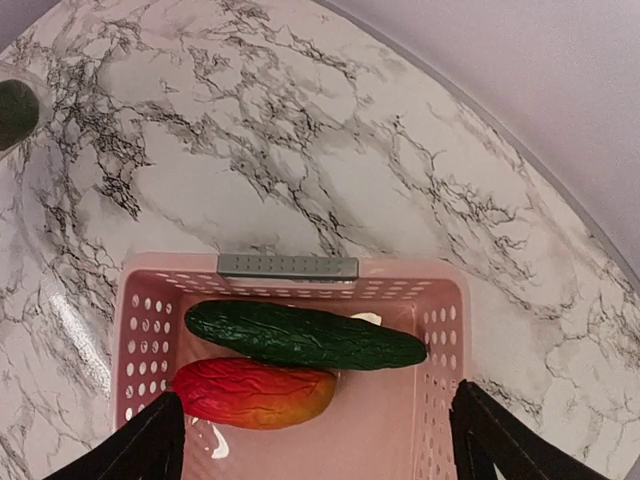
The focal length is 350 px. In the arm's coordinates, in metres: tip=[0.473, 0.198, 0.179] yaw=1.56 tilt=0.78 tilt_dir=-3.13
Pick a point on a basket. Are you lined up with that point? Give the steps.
Basket: at (383, 429)
Spot straight below the gripper: (317, 377)
Gap right in the picture ≈ 0.050 m
Gap up in the picture ≈ -0.046 m
Picture right, in the arm's axes = (cos(yaw), sin(yaw)) = (cos(1.56), sin(1.56)) = (0.011, 1.000)
Picture up, in the arm's axes = (-sin(yaw), cos(yaw)) = (-1.000, 0.011)
Move = gap right * picture right + gap up * picture up = 0.050 * (0.011, 1.000) + (-0.046) * (-1.000, 0.011) = (0.047, 0.049) m
Goal = tip + move = (0.473, 0.198) + (0.047, 0.049) = (0.520, 0.247) m
Distance to move = sqrt(0.047^2 + 0.049^2) = 0.068 m
Lined up (within 0.02 m)? 0.068 >= 0.02, so no
